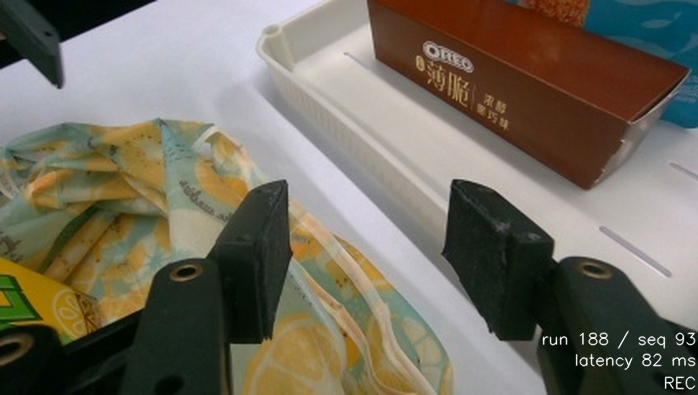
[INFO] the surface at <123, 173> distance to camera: 20.4 cm.
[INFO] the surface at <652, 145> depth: 21.1 cm.
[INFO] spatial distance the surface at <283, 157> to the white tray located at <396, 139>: 8.0 cm.
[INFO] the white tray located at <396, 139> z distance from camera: 24.5 cm.
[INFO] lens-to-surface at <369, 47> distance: 31.0 cm.
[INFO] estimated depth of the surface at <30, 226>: 18.3 cm.
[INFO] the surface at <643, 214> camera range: 18.8 cm.
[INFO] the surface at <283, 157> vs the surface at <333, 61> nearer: The surface at <283, 157>.
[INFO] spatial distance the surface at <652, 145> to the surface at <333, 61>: 23.2 cm.
